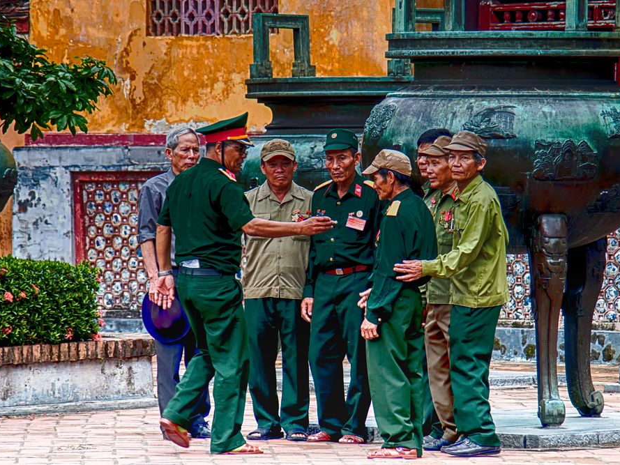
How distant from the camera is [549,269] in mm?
17628

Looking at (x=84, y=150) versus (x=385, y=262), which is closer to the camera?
(x=385, y=262)

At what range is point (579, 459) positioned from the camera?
1646 cm

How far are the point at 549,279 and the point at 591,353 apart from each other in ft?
32.0

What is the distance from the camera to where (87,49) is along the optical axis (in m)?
32.9

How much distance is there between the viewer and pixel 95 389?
2112cm

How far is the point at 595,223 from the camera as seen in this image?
18.1 meters

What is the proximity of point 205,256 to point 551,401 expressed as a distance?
2293mm

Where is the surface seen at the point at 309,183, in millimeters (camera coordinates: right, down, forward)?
(-5, -373, 23959)

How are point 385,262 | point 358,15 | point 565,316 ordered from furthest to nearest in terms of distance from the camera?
point 358,15
point 565,316
point 385,262

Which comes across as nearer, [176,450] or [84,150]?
[176,450]

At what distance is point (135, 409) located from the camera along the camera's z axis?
2107 cm

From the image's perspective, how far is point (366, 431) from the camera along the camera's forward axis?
1798 cm

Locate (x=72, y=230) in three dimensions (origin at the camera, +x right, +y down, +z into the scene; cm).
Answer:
(-247, -2, 3259)

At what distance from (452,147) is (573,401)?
9.19 ft

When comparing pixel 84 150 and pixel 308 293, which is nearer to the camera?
pixel 308 293

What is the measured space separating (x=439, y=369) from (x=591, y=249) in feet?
7.66

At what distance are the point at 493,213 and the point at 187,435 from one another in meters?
2.05

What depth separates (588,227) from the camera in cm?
1816

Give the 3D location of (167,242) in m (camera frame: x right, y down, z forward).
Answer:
(-0.80, 0.06, 17.53)

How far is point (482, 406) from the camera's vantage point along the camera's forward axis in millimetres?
16457

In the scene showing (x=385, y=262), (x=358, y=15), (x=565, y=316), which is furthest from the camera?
(x=358, y=15)

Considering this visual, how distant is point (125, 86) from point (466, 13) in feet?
14.5
